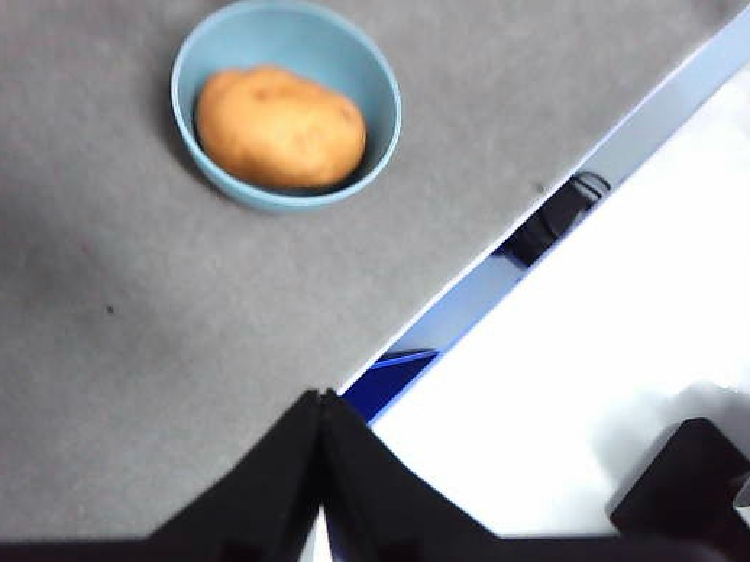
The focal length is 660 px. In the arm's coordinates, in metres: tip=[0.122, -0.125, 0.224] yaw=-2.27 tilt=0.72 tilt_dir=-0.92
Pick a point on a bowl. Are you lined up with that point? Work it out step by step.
Bowl: pixel (338, 52)
Spot straight below the gripper: (238, 485)
Gap right in the picture ≈ 0.045 m
Gap up in the picture ≈ 0.230 m
Picture right, in the arm's axes = (cos(yaw), sin(yaw)) = (cos(-2.27), sin(-2.27)) = (-0.644, -0.765)
Picture up, in the arm's axes = (-sin(yaw), cos(yaw)) = (0.765, -0.644)
Move = gap right · picture right + gap up · picture up = 0.045 · (-0.644, -0.765) + 0.230 · (0.765, -0.644) = (0.147, -0.183) m
New position = tip + move = (0.122, -0.125) + (0.147, -0.183) = (0.269, -0.308) m
Distance to move = √(0.147² + (-0.183)²) = 0.235 m
Lined up (within 0.02 m)? 0.235 ≥ 0.02, so no
